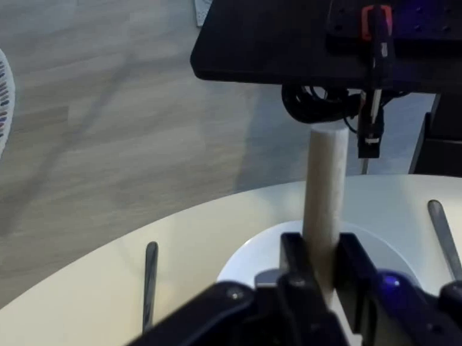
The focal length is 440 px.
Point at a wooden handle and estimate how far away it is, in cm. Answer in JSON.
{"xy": [328, 141], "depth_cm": 14.5}
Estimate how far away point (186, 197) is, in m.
1.388
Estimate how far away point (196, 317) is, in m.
0.109
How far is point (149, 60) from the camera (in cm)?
172.9
